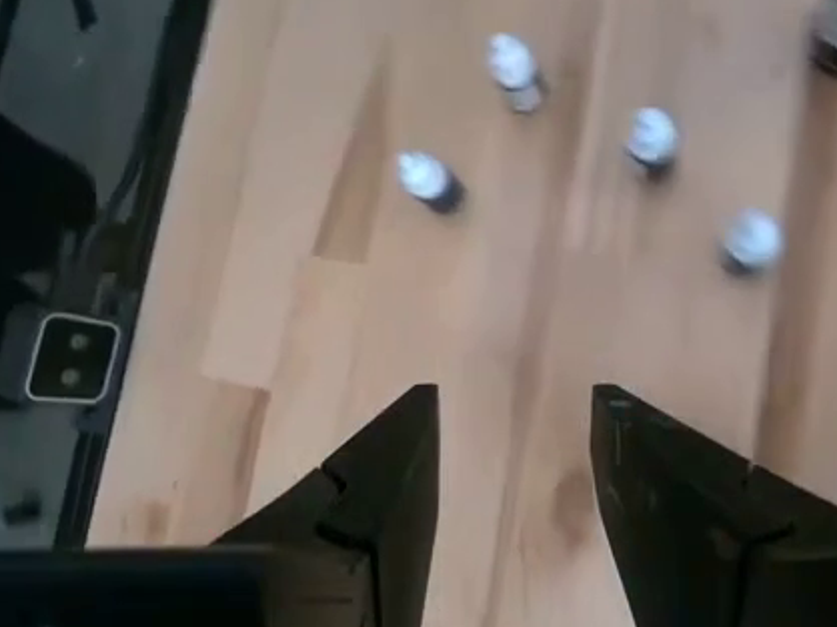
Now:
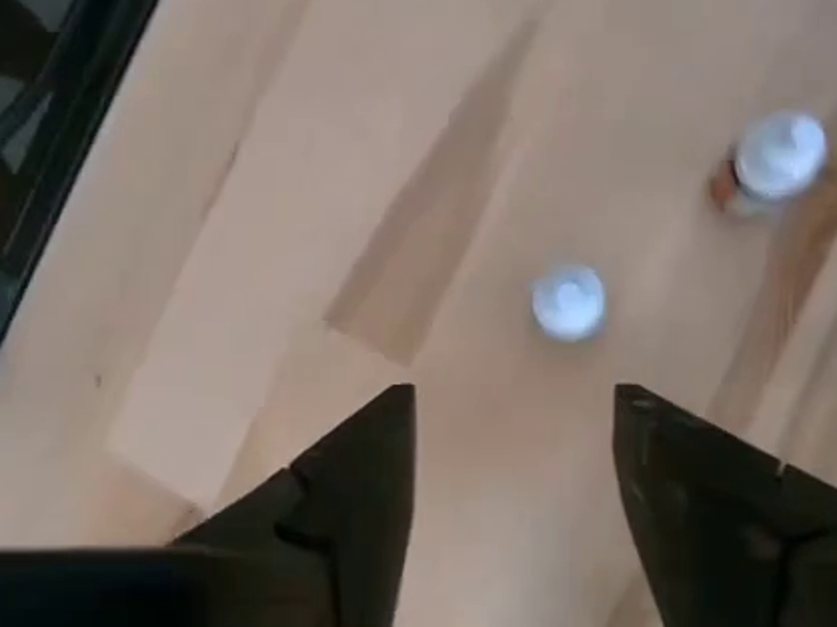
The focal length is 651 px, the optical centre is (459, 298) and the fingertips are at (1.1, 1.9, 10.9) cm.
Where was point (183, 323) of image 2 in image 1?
[234, 283]
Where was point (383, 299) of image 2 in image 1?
[342, 230]
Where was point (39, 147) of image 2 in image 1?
[140, 200]
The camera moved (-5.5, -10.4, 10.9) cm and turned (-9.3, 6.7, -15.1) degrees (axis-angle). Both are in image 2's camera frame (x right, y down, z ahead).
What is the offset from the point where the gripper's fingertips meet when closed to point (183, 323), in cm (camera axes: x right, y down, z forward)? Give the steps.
Same point in image 1: (234, 283)
Lens distortion: small
Corrected for the turn = (234, 283) rotated by (9.3, -6.7, 15.1) degrees = (166, 100)
Disparity in y = 100 - 323 = -223 px
Pixels from centre = 100 - 298 = -198 px
Depth = (focal length * move down - pixels from centre * move ahead) / disparity = (651 * (-10.4) - (-198) * 10.9) / (-223) = (-6770.4 - (-2158.2)) / (-223) = -4612.2 / (-223) = 20.7 cm
Right of the camera = (x - centre x) * depth / focal length = (183 - 459) * 20.7 / 651 = -8.8 cm
Down from the camera = (y - centre y) * depth / focal length = (323 - 298) * 20.7 / 651 = 0.8 cm
Offset = (right, down, depth) - fingertips = (-8.8, 0.8, 20.7) - (1.1, 1.9, 10.9) = (-9.9, -1.1, 9.8) cm
Between the fingers? no
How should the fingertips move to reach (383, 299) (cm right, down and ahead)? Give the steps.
Same point in image 1: (342, 230)
Lens distortion: small
Corrected for the turn = (342, 230) rotated by (9.3, -6.7, 15.1) degrees = (294, 77)
Disparity in y = 77 - 299 = -222 px
Pixels from centre = 77 - 298 = -221 px
Depth = (focal length * move down - pixels from centre * move ahead) / disparity = (651 * (-10.4) - (-221) * 10.9) / (-222) = (-6770.4 - (-2408.9)) / (-222) = -4361.5 / (-222) = 19.6 cm
Right of the camera = (x - centre x) * depth / focal length = (383 - 459) * 19.6 / 651 = -2.3 cm
Down from the camera = (y - centre y) * depth / focal length = (299 - 298) * 19.6 / 651 = 0.0 cm
Offset = (right, down, depth) - fingertips = (-2.3, 0.0, 19.6) - (1.1, 1.9, 10.9) = (-3.4, -1.9, 8.7) cm
Between the fingers? no
